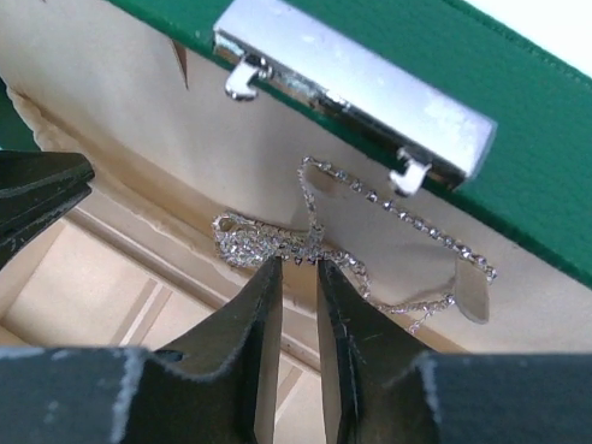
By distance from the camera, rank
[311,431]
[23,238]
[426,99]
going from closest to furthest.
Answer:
[426,99] < [23,238] < [311,431]

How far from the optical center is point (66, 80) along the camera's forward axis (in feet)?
0.462

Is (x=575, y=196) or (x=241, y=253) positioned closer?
(x=575, y=196)

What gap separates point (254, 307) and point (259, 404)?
0.093 feet

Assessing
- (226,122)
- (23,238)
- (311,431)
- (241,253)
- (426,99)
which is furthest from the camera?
(311,431)

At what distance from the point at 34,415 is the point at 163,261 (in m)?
0.190

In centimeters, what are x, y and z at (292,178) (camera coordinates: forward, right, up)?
(12.4, -0.1, 1.2)

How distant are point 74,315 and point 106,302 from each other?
0.020 m

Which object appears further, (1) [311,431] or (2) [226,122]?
(1) [311,431]

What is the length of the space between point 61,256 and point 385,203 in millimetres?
218

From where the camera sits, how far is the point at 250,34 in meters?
0.080

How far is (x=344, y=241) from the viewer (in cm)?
14.0

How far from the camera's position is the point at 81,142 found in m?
0.175

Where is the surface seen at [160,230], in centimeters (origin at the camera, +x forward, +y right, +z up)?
(19.4, -5.6, -0.3)

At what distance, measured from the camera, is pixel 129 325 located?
0.264 metres

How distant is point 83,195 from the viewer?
0.548 feet

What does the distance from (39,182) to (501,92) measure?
129mm

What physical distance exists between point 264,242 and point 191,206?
0.034m

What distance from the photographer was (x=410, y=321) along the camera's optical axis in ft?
0.524

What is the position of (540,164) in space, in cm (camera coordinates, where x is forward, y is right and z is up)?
(8.6, 4.5, 1.1)

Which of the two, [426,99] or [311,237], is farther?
[311,237]

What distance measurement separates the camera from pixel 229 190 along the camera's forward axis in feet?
0.496

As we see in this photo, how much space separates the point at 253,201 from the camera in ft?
0.491
